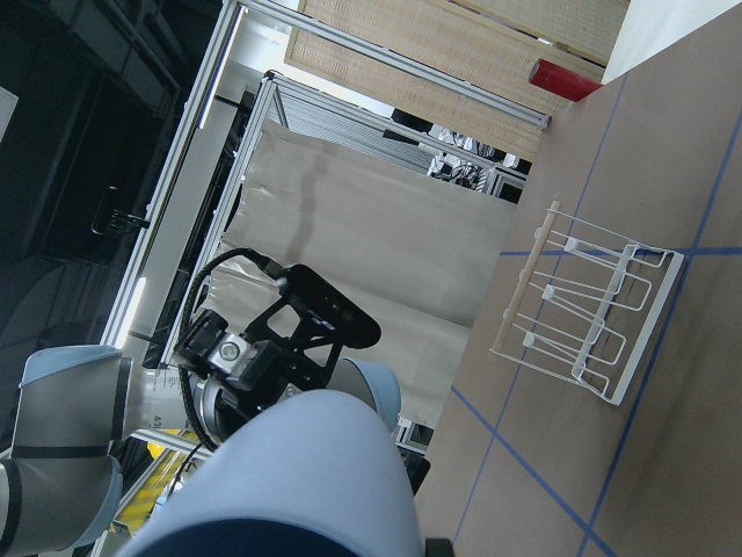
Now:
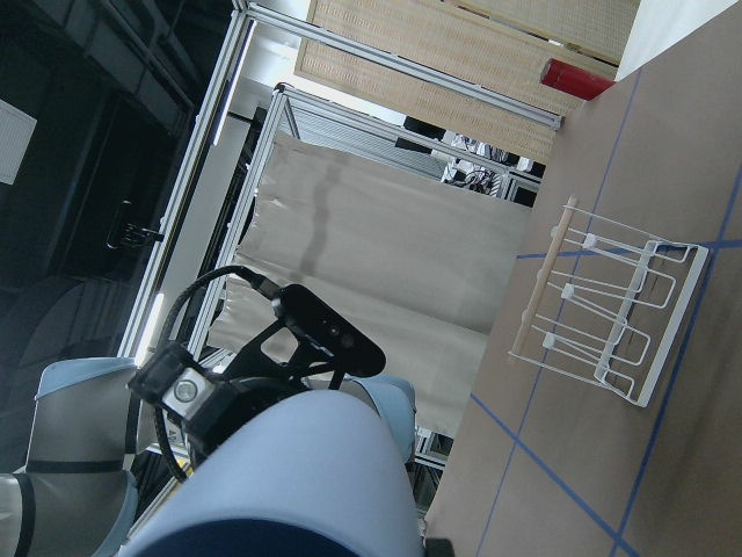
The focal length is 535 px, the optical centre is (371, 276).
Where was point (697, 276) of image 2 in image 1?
[672, 281]
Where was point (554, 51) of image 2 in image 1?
[544, 50]
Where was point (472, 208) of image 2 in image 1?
[458, 203]
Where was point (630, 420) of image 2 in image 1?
[603, 418]
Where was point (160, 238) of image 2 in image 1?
[146, 225]
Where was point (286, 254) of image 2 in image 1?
[272, 243]
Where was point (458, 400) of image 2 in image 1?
[439, 392]
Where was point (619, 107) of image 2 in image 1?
[605, 110]
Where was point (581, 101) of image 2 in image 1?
[568, 102]
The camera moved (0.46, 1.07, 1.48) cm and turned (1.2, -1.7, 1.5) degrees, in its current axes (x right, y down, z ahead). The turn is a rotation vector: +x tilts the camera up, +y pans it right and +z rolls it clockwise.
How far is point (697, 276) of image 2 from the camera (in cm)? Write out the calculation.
Same point in image 1: (672, 281)
Lens distortion: small
Corrected for the turn = (672, 281) rotated by (-1.2, 1.7, -1.5) degrees = (694, 284)
Shift in y = 284 - 276 = 8 px, too small to triangulate
Estimated depth ≈ 69.8 cm
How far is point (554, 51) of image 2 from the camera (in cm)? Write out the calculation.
Same point in image 1: (544, 50)
Lens distortion: small
Corrected for the turn = (544, 50) rotated by (-1.2, 1.7, -1.5) degrees = (554, 56)
Shift in y = 56 - 51 = 5 px, too small to triangulate
Estimated depth ≈ 184.4 cm
